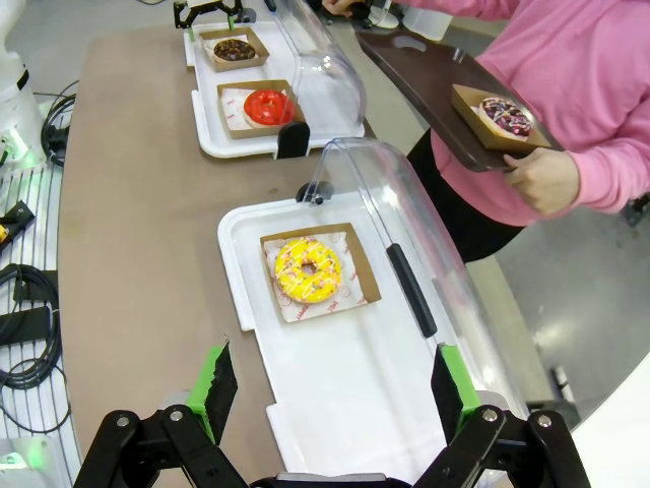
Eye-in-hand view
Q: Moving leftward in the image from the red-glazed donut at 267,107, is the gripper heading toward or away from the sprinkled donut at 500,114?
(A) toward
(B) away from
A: B
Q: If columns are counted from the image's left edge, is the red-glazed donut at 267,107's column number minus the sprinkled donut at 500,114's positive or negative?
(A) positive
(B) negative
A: B
